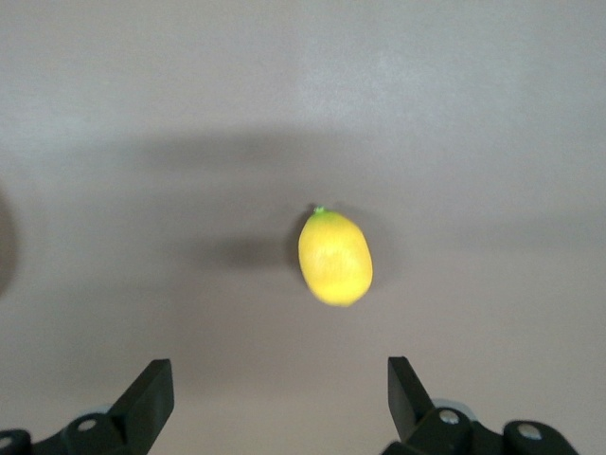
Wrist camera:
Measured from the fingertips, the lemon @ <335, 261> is 5 in away.
